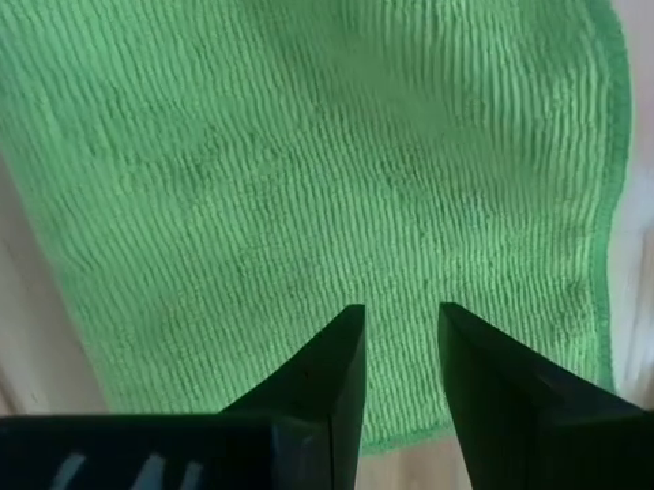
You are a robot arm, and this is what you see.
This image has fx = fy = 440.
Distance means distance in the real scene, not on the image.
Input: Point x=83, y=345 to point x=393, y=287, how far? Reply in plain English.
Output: About 86 millimeters.
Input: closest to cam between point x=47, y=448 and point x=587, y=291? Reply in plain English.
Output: Closer: point x=47, y=448
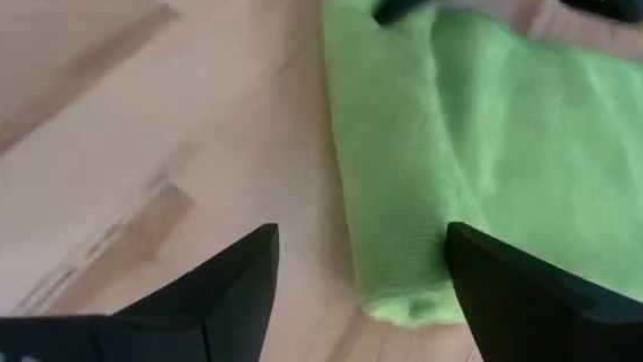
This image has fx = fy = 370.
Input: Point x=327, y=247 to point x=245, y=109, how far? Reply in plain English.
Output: About 64 millimeters.
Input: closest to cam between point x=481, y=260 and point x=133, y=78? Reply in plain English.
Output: Closer: point x=481, y=260
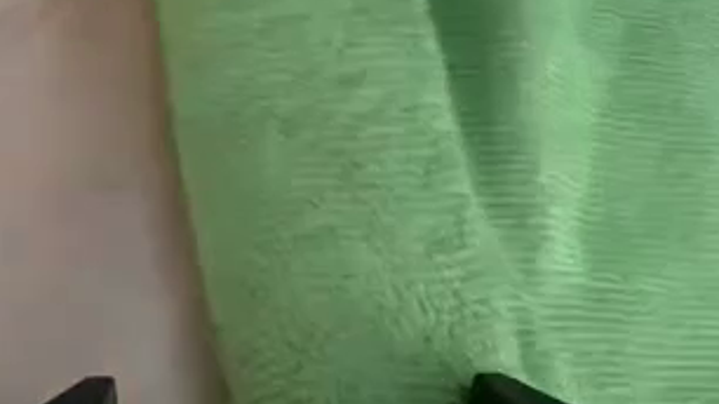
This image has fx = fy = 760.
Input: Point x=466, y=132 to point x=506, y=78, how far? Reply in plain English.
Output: About 16 millimeters.
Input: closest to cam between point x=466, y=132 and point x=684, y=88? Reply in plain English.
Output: Closer: point x=466, y=132
